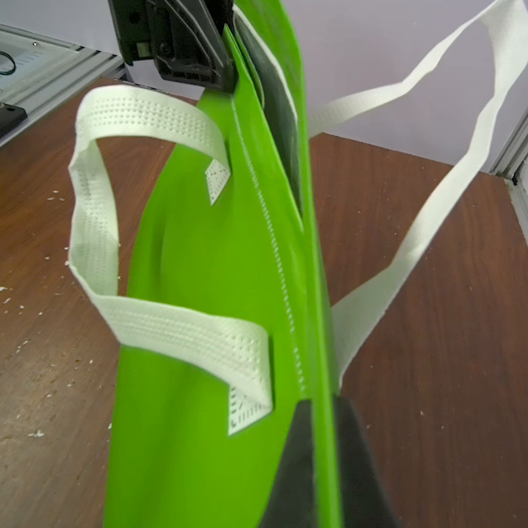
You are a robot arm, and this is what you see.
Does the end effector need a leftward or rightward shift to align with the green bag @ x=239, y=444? Left
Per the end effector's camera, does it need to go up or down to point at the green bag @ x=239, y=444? Down
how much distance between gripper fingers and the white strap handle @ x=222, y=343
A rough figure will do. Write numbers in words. Thirty-nine millimetres
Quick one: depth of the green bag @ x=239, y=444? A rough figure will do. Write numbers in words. One hundred seventeen millimetres
